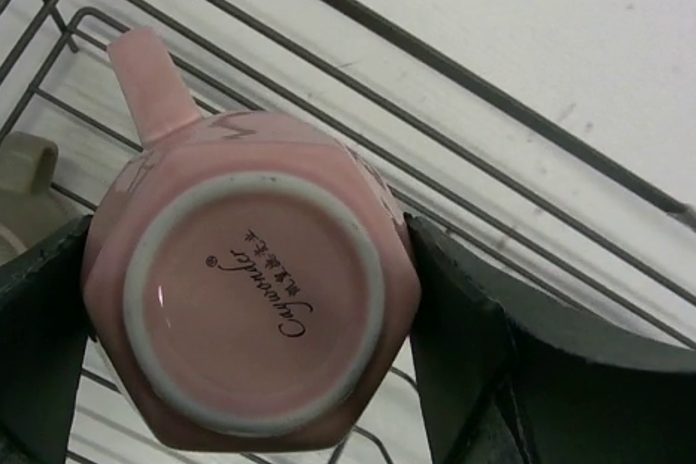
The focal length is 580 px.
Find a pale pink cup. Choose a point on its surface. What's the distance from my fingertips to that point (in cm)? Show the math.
Where the fingertips would meet: pixel (250, 259), depth: about 14.8 cm
Pale pink cup: pixel (251, 284), depth: about 11.3 cm
Forward = object depth - fingertip depth = 11.3 - 14.8 = -3.5 cm
Right of the fingertips: about 0.2 cm
Down from the fingertips: about -0.1 cm
Total distance = sqrt(forward^2 + right^2 + down^2) = sqrt((-3.5)^2 + 0.2^2 + (-0.1)^2) = 3.5 cm
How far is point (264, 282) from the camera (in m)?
0.114
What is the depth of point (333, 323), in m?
0.114
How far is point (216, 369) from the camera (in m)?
0.112
